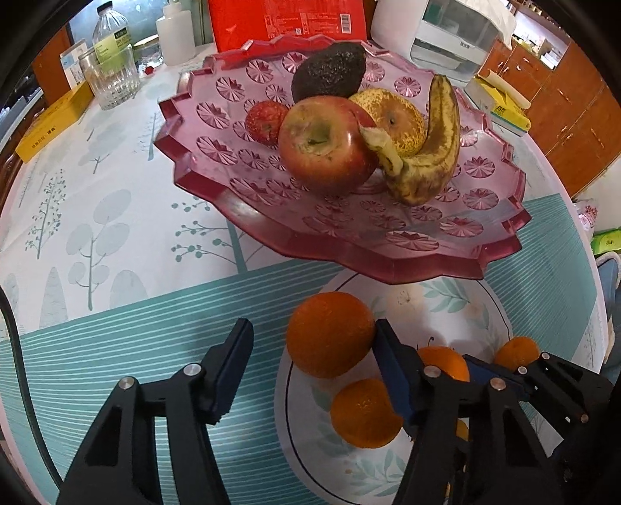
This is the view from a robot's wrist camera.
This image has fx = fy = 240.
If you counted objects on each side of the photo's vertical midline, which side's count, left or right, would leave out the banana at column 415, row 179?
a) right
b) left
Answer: b) left
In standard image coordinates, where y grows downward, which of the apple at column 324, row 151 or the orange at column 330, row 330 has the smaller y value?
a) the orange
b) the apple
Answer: b) the apple
